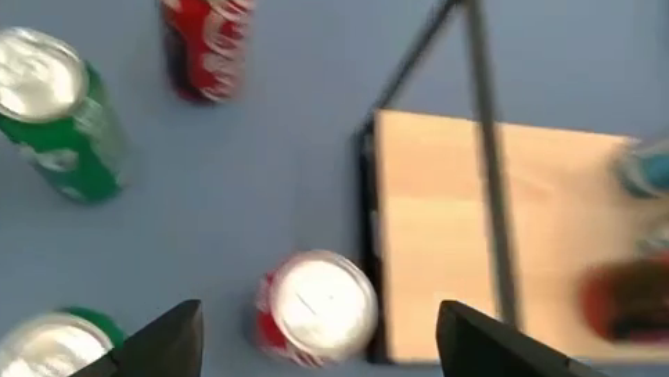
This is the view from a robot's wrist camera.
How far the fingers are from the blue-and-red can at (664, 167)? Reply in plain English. Right now, the blue-and-red can at (664, 167) is 38.9 cm from the gripper tips.
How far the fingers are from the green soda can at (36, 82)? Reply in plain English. Right now, the green soda can at (36, 82) is 21.1 cm from the gripper tips.
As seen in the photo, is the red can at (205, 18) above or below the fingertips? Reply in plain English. The red can at (205, 18) appears above the fingertips in the photo.
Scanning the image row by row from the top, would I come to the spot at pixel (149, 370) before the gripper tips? No.
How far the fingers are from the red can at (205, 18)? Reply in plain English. Right now, the red can at (205, 18) is 24.8 cm from the gripper tips.
